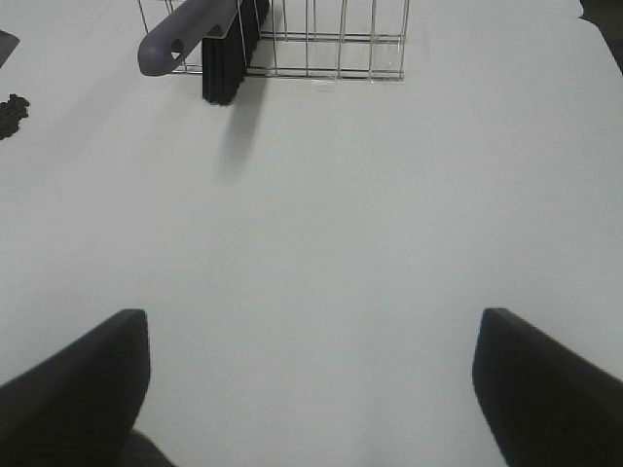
Where's the brush handle located at [167, 44] relative to the claw, left or right?
A. left
B. right
=> A.
Project the fingertip-to-brush handle located at [167, 44] vector onto the approach axis: how long is it?
A. 52.8 centimeters
B. 30.3 centimeters
C. 17.4 centimeters
=> B.
up or down, end-effector frame, gripper line to the brush handle located at [167, 44], how far
A. 6.1 centimeters down
B. 6.1 centimeters up
=> B.
